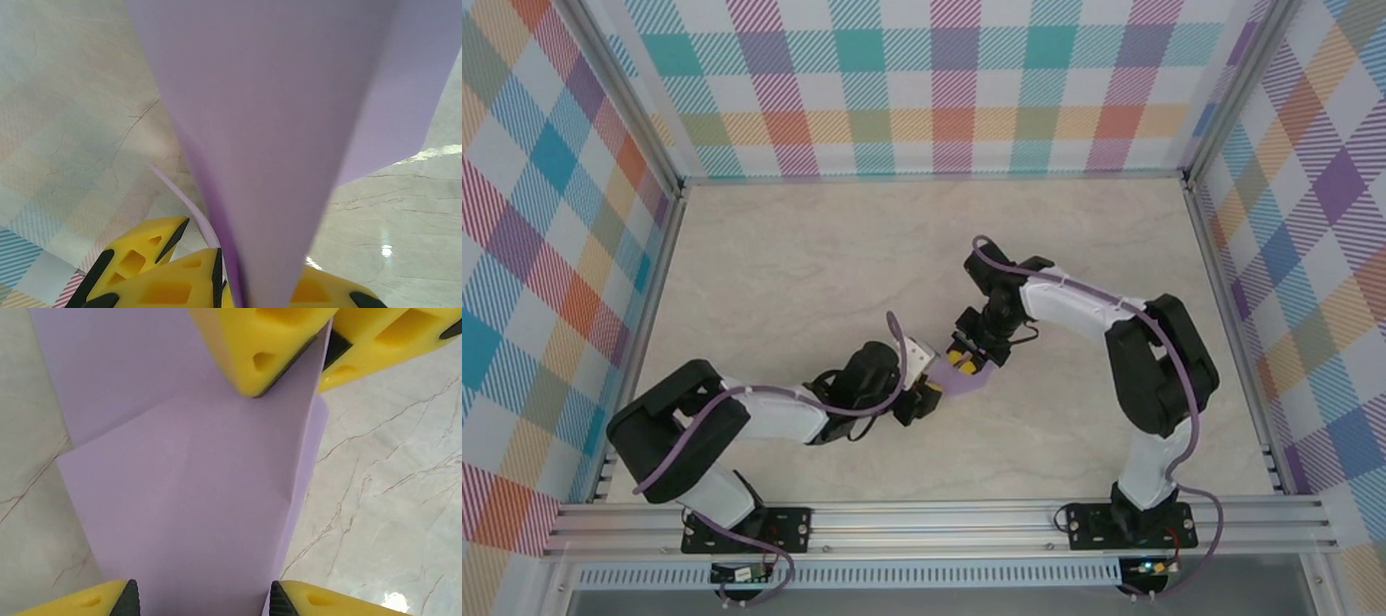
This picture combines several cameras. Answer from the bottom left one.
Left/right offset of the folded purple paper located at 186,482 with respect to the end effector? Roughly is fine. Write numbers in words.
five millimetres to the left
